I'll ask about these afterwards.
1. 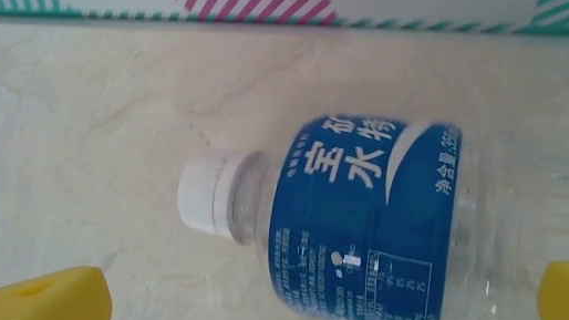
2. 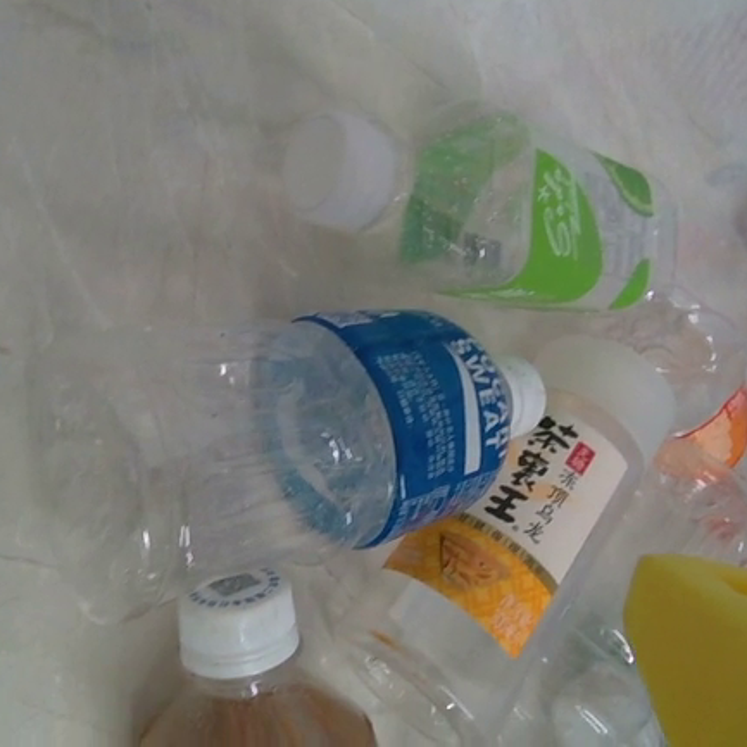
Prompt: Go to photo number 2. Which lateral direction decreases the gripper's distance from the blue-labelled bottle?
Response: Left.

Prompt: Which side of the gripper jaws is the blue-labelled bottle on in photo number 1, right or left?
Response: Right.

